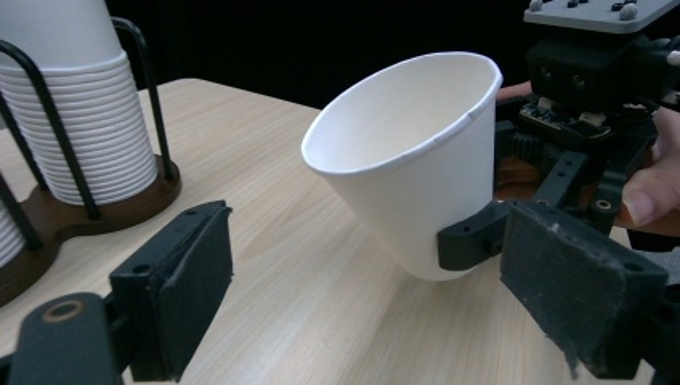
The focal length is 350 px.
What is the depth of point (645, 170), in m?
0.166
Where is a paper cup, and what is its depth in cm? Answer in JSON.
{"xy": [398, 141], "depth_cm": 18.1}
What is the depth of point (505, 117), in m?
0.218
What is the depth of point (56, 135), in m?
0.207
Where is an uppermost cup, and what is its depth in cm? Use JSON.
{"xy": [63, 31], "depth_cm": 20.1}
